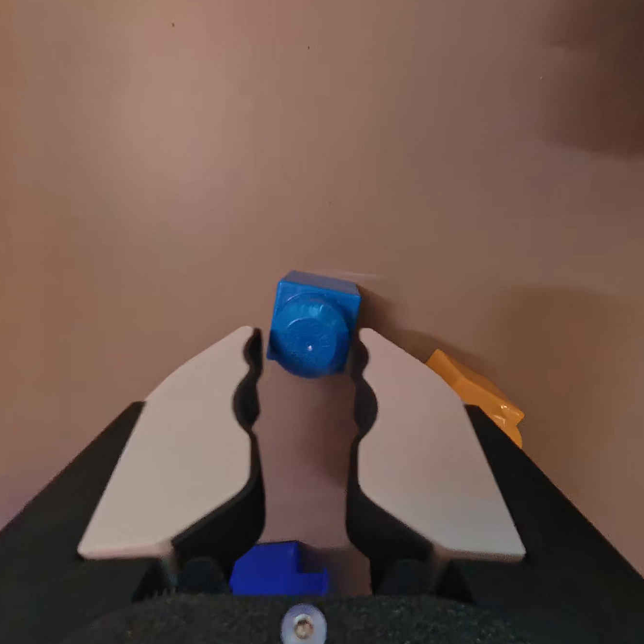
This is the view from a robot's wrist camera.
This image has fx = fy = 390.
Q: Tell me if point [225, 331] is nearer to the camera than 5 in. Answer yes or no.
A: no
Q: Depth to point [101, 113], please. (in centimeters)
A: about 17 cm
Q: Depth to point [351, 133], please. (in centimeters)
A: about 17 cm
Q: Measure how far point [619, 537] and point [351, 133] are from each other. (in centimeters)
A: about 25 cm
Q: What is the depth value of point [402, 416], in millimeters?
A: about 88 mm
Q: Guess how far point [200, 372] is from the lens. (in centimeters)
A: about 10 cm
